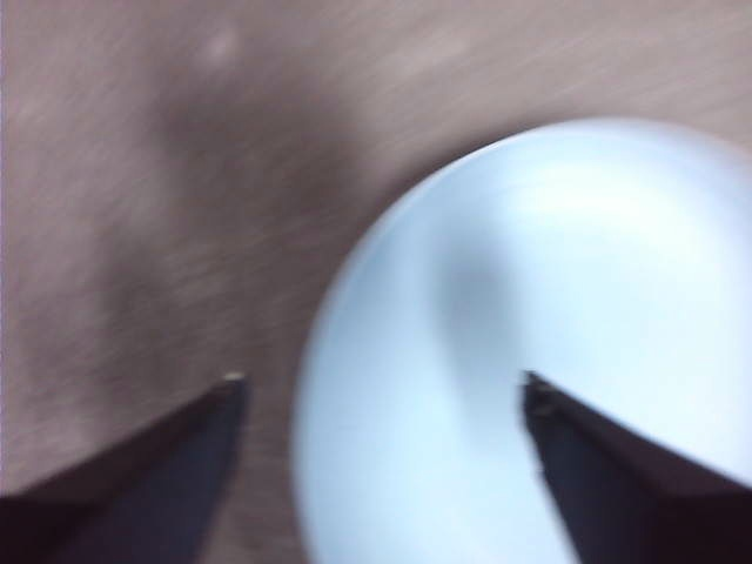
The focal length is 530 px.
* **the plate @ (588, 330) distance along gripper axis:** 0.077 metres
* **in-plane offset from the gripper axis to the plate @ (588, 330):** 0.080 metres right; 0.020 metres down
